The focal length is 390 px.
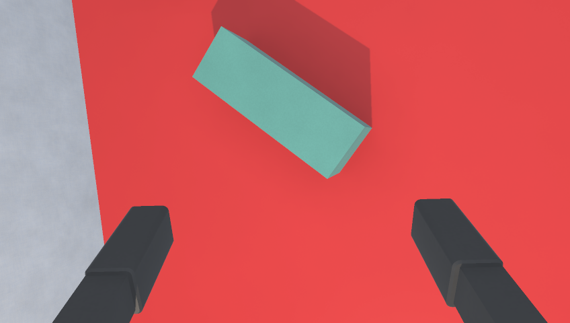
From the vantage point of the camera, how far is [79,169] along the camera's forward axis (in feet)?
2.32

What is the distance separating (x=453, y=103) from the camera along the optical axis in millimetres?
203

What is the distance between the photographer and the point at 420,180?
8.31 inches

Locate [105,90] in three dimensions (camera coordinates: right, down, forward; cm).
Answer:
(-12.5, -4.9, 27.3)

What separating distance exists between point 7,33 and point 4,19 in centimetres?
2.1

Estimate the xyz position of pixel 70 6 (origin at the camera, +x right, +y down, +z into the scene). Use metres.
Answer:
(-0.395, -0.286, 0.726)

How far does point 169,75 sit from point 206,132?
0.05 meters

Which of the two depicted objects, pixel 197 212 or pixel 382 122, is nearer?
pixel 382 122

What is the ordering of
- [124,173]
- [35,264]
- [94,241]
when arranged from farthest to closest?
[94,241]
[35,264]
[124,173]

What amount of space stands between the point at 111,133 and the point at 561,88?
0.27 metres

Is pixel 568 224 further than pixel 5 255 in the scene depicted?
No

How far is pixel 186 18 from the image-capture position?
0.25 m

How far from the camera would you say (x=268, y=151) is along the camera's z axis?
0.24m

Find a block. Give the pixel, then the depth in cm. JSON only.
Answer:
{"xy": [281, 103], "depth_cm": 19.9}

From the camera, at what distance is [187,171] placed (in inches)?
10.10

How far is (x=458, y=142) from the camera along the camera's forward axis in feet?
0.67

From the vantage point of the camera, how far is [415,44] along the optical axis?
0.21 metres

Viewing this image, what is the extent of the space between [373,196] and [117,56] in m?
0.19
